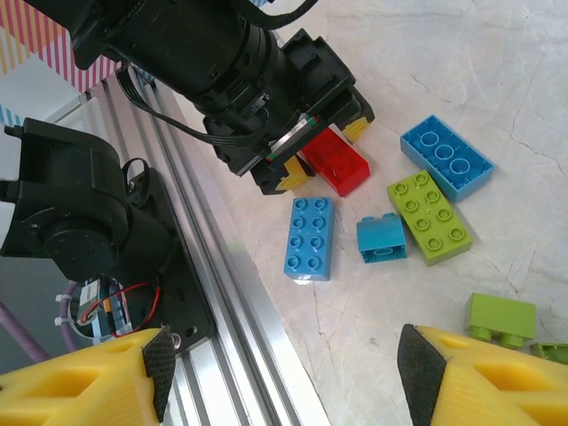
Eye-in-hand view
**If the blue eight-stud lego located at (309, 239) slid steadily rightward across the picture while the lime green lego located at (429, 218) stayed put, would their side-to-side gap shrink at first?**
yes

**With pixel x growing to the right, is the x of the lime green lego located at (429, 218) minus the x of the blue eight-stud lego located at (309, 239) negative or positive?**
positive

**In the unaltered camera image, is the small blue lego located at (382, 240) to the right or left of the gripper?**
right

